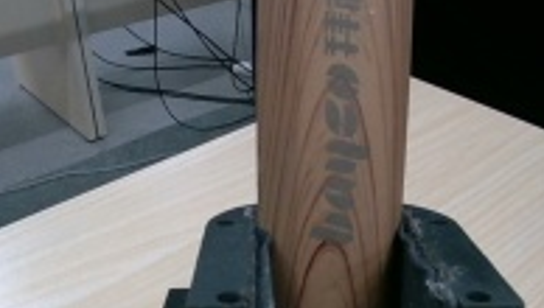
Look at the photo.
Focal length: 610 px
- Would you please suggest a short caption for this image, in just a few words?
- Wooden piece between gripper jaws
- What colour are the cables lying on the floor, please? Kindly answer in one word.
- Black
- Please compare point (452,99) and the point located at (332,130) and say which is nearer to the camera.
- The point located at (332,130).
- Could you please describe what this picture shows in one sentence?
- A wooden piece with grey lettering stands upright between two dark gripper jaws above a pale wood-grain table, with loose cables on the floor behind.
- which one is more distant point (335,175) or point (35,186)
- Point (35,186).
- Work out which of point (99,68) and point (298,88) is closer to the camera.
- Point (298,88).
